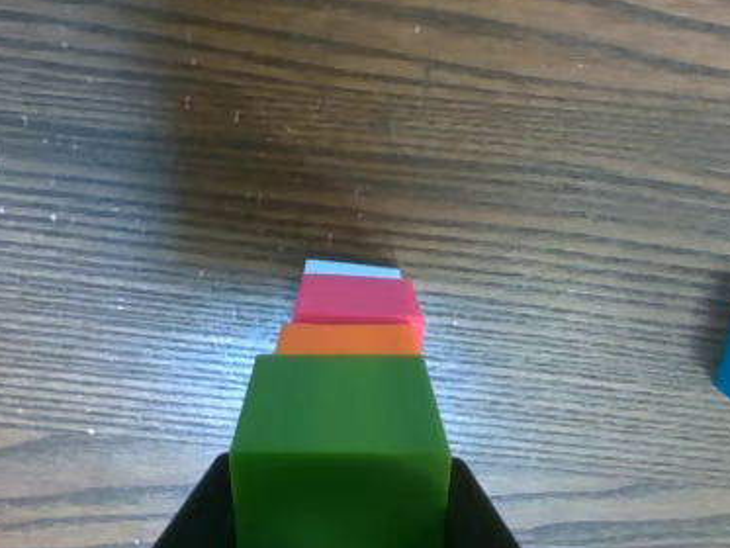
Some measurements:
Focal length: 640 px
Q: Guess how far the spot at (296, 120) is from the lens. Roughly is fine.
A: approximately 16 cm
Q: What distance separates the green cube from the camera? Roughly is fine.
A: approximately 8 cm
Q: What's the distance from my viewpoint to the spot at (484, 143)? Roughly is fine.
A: approximately 17 cm
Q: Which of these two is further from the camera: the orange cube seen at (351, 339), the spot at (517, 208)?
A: the spot at (517, 208)
